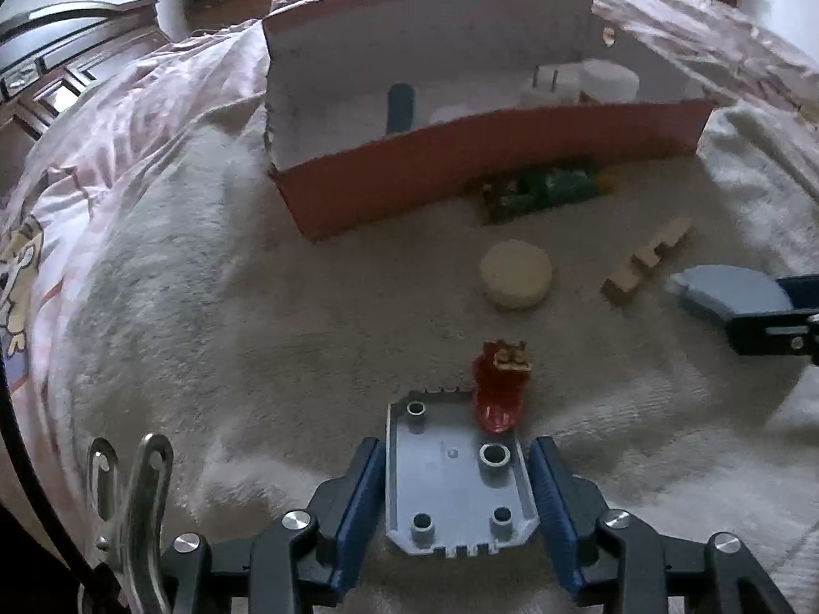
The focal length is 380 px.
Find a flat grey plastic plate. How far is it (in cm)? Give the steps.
Pixel: (456, 485)
Edges: (385, 473), (527, 473)
Apparent span = 527 - 385 = 142 px
Physical span ≈ 4.1 cm
Depth = focal length · physical span / apparent span = 380 · 4.1 / 142 = 11.0 cm
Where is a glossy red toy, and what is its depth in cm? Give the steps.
Pixel: (501, 388)
Edges: (474, 387), (525, 387)
Apparent span = 525 - 474 = 51 px
Physical span ≈ 1.7 cm
Depth = focal length · physical span / apparent span = 380 · 1.7 / 51 = 12.7 cm
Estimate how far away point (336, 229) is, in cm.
18.2
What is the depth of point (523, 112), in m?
0.153
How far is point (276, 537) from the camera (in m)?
0.067
